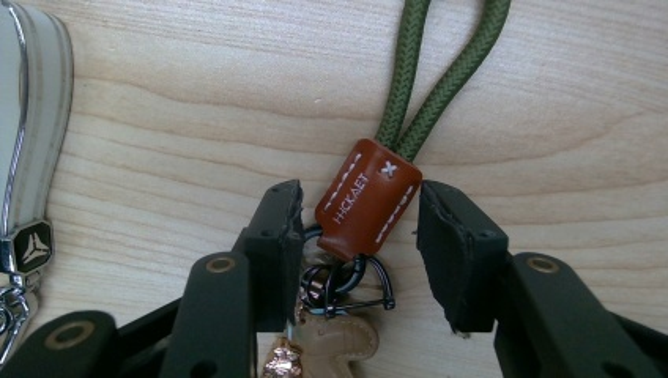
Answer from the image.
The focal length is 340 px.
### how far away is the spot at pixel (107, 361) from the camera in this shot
5.3 cm

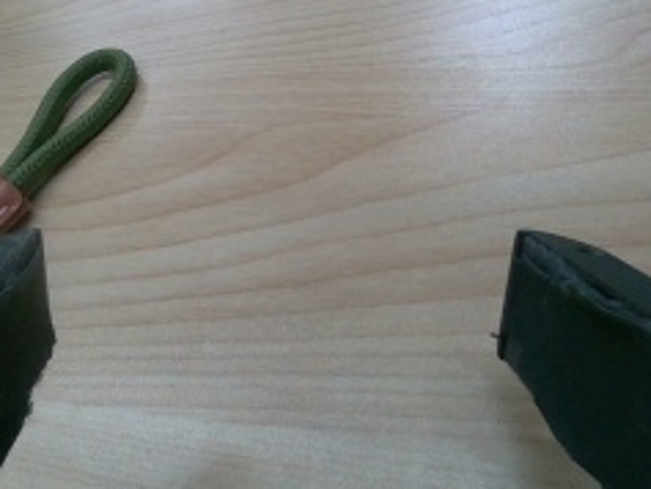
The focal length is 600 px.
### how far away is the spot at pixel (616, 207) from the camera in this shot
13.4 cm

